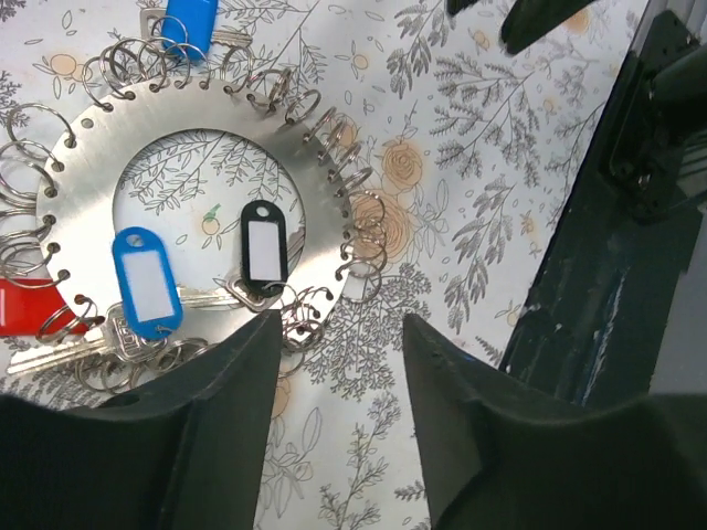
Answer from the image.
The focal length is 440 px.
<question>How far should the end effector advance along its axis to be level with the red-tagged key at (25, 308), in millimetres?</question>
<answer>13 mm in the pointing direction.</answer>
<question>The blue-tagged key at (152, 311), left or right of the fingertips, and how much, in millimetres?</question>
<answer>Approximately 78 mm left.</answer>
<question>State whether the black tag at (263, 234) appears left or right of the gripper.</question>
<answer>Left, that's it.</answer>
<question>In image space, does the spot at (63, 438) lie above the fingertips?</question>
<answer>No.</answer>
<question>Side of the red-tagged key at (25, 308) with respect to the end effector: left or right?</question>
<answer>Left for the red-tagged key at (25, 308).</answer>
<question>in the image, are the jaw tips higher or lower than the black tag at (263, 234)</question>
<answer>In the image, the jaw tips appear lower than the black tag at (263, 234).</answer>
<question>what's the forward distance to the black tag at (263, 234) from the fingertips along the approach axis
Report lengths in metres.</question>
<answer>Close to 0.064 m.</answer>
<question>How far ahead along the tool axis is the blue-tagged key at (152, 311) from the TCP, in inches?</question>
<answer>Approx. 0.7 in.</answer>
